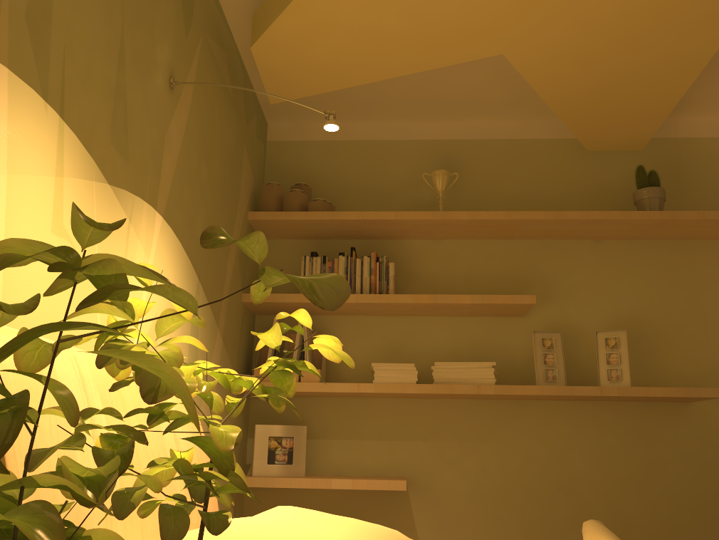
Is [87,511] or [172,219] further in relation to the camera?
[172,219]

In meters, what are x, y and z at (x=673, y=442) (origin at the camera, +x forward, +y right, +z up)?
(2.91, 1.45, -0.80)

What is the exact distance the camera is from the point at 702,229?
3012 millimetres

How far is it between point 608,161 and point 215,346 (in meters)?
2.22

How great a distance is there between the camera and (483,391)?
2721mm

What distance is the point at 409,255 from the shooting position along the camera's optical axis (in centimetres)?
322

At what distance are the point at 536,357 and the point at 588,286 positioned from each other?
51 centimetres

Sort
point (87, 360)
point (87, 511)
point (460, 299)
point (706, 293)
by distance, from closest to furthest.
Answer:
point (87, 511) < point (87, 360) < point (460, 299) < point (706, 293)

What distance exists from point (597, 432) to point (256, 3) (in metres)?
2.40

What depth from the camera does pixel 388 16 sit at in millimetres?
2198

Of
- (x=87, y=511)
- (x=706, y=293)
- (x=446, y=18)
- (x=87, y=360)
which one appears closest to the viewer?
(x=87, y=511)

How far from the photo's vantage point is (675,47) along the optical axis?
2.34 meters

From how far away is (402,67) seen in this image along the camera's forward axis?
2494 millimetres

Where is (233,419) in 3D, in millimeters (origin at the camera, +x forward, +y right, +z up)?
(2754, -548, -654)

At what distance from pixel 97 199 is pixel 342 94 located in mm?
1887

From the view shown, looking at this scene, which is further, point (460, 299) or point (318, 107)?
point (318, 107)

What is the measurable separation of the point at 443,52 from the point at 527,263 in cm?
123

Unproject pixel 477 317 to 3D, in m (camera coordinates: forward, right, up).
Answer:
(3.11, 0.58, -0.23)

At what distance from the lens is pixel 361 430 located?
118 inches

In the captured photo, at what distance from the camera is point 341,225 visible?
305 centimetres

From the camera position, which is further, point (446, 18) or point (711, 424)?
point (711, 424)

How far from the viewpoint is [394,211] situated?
3.29 m

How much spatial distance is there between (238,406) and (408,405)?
2254mm
